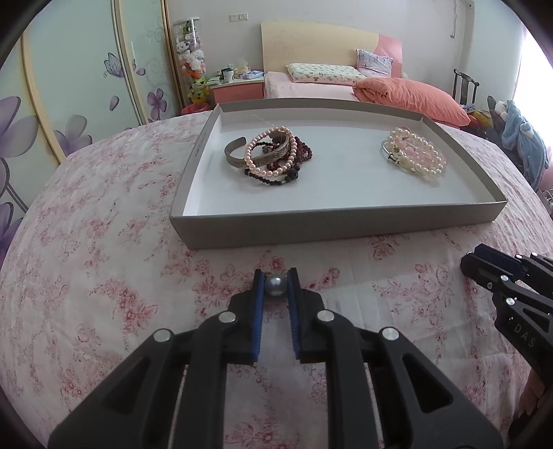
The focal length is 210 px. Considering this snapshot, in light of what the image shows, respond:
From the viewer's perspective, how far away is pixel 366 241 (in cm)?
14.3

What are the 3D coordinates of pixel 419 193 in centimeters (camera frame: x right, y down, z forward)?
(14.2, -3.1, 17.5)

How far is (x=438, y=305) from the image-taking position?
10.8 cm

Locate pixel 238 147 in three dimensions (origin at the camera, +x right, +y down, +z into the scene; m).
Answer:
(-0.041, -0.087, 0.224)

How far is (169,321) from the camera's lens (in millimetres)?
110

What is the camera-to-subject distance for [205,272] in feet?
0.434

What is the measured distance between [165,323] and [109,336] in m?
0.051

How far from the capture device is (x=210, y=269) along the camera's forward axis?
0.134 meters

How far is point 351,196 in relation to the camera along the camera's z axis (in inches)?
6.79

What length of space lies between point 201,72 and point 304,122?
1.925 meters

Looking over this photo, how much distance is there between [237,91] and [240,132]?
1695mm

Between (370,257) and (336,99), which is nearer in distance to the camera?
(370,257)

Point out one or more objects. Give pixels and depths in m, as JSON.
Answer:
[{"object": "grey pearl bead", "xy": [275, 285], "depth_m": 0.118}, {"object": "pink nightstand", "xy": [238, 89], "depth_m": 1.541}, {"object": "pink floral cloth", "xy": [103, 241], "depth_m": 0.149}, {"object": "grey tray", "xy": [338, 222], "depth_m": 0.126}, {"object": "orange duvet", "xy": [411, 95], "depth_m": 0.827}]

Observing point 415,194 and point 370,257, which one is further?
point 415,194

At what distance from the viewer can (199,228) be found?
0.405ft

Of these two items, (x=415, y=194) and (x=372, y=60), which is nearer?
(x=415, y=194)

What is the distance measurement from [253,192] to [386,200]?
0.117m

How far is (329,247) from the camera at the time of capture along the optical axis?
14.2 centimetres
